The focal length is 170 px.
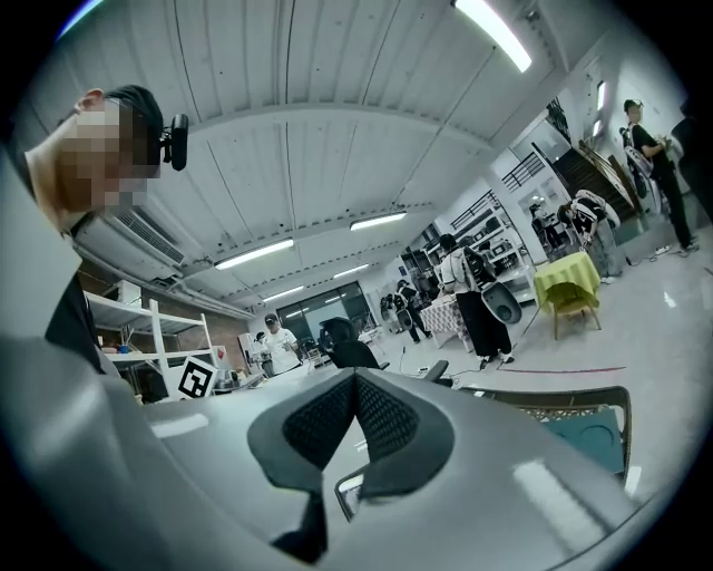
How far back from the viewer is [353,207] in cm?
288.7

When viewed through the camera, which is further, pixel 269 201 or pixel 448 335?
pixel 448 335

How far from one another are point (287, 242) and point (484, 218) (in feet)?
11.410

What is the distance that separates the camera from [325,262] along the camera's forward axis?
463.5cm

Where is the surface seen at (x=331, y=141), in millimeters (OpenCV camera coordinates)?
(-278, -1570, 1506)

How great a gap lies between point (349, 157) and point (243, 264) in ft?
8.810

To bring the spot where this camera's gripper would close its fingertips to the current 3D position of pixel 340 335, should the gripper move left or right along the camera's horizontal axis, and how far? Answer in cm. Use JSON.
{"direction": "left", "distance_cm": 8.1}

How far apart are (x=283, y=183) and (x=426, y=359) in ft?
10.846

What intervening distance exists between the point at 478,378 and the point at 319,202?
9.981 ft

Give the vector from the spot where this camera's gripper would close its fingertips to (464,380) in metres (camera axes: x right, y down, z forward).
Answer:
(1.152, 0.976, 1.378)

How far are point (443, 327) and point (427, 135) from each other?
2.792 metres

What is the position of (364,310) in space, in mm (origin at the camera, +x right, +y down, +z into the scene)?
(230, 749, 4834)

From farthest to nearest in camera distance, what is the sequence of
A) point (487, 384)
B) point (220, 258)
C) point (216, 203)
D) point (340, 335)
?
point (220, 258) > point (216, 203) > point (487, 384) > point (340, 335)

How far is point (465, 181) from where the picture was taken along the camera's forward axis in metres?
2.890

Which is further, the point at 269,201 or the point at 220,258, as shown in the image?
the point at 220,258

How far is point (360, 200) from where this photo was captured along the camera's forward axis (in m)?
2.745

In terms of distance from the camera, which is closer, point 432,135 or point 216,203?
point 216,203

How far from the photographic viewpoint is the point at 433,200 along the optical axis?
144.70 inches

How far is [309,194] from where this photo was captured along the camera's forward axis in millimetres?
2155

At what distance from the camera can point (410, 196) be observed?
320.5 centimetres

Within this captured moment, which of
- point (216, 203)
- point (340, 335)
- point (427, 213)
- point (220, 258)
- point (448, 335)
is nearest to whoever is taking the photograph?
point (340, 335)

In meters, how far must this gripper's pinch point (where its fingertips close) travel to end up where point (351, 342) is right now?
0.719

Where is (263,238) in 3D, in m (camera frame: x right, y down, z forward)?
(-1.565, -0.782, 2.567)

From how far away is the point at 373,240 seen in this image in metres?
4.544

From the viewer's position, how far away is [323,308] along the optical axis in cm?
467.4

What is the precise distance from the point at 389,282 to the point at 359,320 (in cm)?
147.4

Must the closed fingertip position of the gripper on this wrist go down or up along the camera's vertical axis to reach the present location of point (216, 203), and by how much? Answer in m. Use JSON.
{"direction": "up", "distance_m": 1.009}
